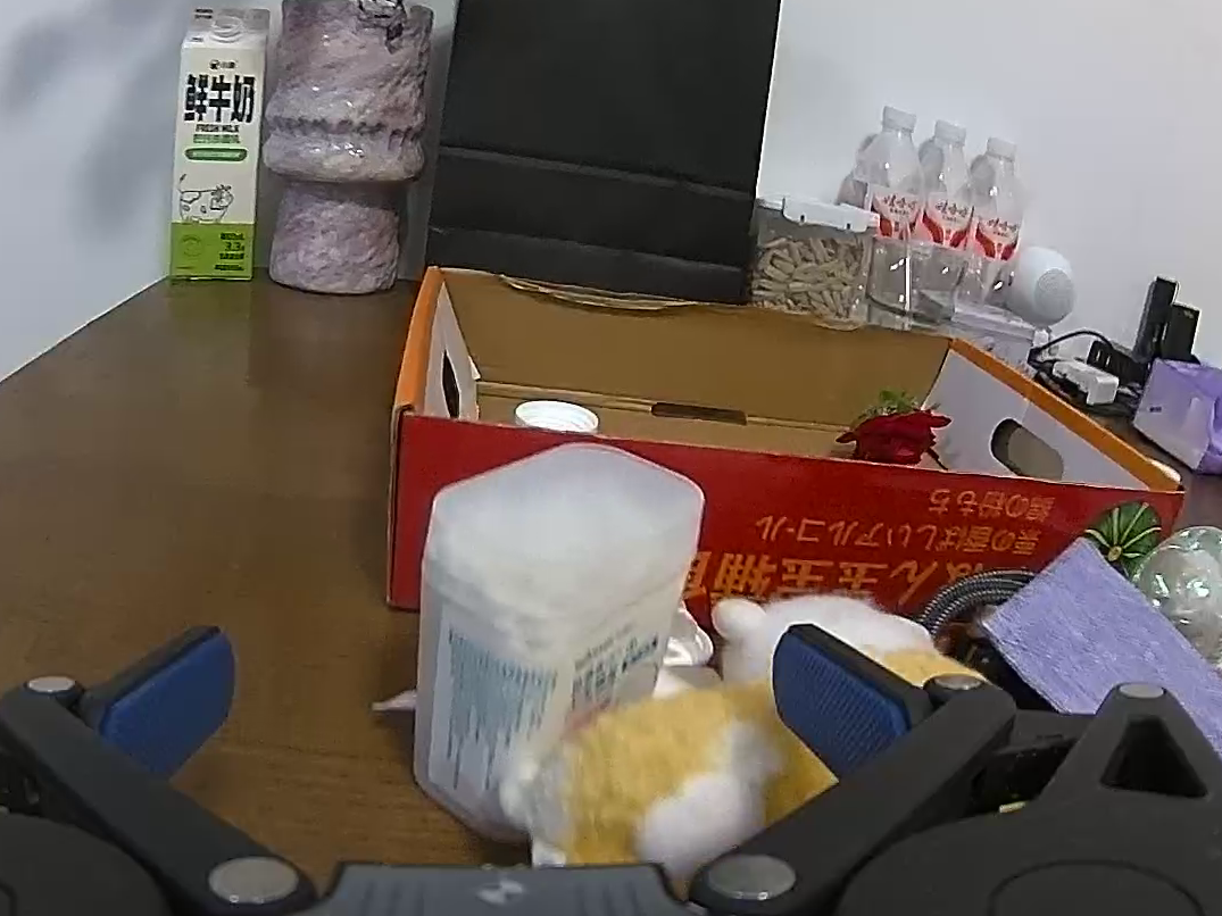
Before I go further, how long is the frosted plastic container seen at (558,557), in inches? 3.9 in
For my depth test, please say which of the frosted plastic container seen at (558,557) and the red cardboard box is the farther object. the red cardboard box
